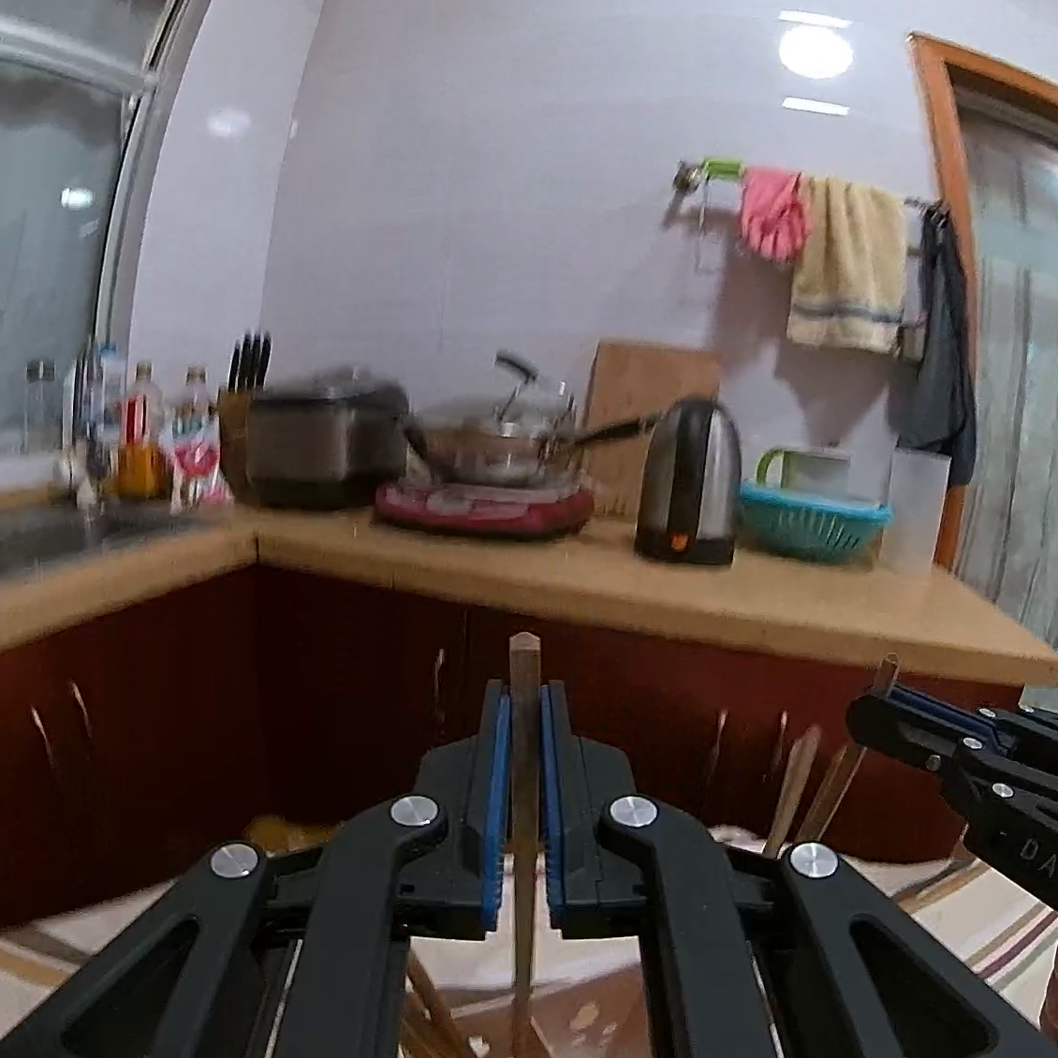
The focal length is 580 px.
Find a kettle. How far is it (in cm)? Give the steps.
Pixel: (690, 487)
Endpoints: (682, 562), (699, 398)
Size in pixels = √((699 - 682)² + (562 - 398)²) = 165 px
True size ≈ 22.2 cm
Depth = focal length · true size / size in pixels = 580 · 22.2 / 165 = 78.0 cm
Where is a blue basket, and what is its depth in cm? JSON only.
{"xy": [794, 524], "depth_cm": 84.4}
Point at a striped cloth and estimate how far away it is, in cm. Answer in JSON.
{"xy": [960, 918], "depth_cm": 34.1}
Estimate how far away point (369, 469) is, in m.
0.97
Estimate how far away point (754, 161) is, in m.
0.95
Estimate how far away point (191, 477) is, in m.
0.92
